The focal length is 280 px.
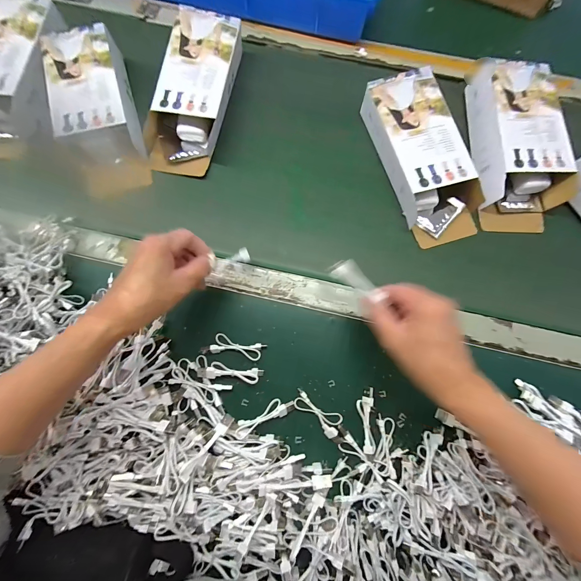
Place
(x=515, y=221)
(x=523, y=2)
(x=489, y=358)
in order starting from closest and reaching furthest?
(x=489, y=358)
(x=515, y=221)
(x=523, y=2)

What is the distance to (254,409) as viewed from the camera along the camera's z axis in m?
0.34

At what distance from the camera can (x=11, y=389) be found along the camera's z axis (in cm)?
20.3

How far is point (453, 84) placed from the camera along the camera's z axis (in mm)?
475

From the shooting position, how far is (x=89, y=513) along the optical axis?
272 millimetres

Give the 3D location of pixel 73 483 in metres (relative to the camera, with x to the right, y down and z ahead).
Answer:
(-0.227, 0.201, 0.285)

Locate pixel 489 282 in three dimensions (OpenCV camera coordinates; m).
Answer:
(0.367, -0.014, 0.517)

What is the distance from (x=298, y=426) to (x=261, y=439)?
0.05 metres

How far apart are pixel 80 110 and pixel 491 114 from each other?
0.59 m

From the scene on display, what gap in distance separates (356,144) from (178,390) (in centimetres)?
46.2

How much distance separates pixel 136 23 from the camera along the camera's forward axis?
504 millimetres

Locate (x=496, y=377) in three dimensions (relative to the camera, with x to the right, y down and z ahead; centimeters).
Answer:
(26.6, 11.3, 36.2)

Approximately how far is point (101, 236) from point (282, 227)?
0.29 meters

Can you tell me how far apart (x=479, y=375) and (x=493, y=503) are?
0.15 m

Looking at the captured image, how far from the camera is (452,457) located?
1.072ft

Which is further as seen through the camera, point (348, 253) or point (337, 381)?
point (348, 253)

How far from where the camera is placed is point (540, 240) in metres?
0.46

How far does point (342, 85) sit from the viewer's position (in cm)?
45.4

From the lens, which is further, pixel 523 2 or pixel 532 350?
pixel 523 2

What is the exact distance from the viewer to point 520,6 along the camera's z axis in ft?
1.62

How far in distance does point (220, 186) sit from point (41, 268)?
0.872 feet

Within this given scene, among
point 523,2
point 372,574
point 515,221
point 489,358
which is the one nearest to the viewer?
point 372,574

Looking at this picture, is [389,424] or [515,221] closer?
[389,424]
